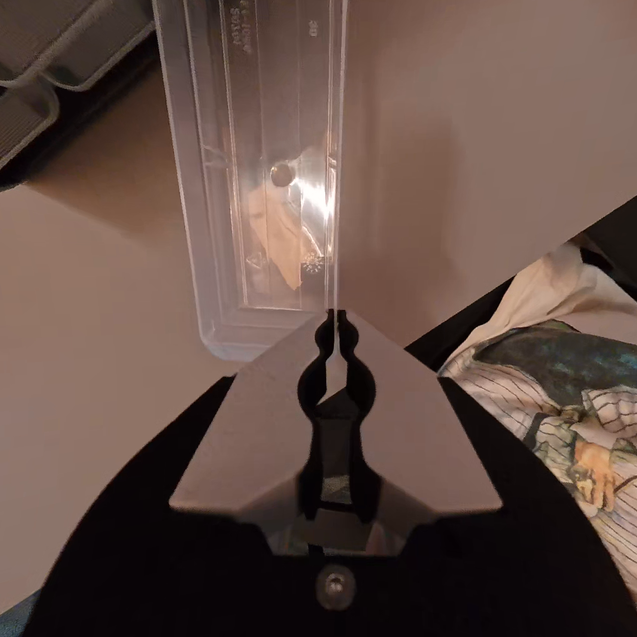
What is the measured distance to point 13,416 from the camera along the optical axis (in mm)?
288

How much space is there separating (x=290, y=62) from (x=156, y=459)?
0.17m

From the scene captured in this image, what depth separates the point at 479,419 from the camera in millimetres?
79

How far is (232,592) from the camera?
47 mm

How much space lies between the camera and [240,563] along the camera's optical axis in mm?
50

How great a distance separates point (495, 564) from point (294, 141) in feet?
0.59

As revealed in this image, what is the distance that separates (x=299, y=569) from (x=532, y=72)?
273 millimetres

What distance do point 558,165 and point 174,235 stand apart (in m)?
0.26

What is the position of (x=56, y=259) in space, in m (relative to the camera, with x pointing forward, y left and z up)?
(0.235, 0.165, 0.034)

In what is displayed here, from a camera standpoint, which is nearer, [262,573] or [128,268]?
[262,573]

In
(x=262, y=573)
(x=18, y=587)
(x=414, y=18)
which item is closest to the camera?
(x=262, y=573)

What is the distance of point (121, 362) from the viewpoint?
27.5 centimetres

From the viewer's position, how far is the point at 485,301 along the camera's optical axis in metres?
0.35

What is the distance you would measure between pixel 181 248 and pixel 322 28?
144 mm

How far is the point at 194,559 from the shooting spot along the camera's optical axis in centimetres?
5.4

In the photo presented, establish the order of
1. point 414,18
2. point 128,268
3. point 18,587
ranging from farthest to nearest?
point 18,587 > point 128,268 > point 414,18

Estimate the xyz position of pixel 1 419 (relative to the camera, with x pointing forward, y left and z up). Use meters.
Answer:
(0.288, 0.254, -0.084)

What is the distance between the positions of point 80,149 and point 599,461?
412 millimetres

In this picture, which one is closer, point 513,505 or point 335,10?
point 513,505

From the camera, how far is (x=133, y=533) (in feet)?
0.19

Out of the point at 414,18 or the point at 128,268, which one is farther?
the point at 128,268

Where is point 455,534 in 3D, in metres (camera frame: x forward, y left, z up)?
(0.056, -0.024, -0.038)

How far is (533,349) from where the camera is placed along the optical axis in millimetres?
328
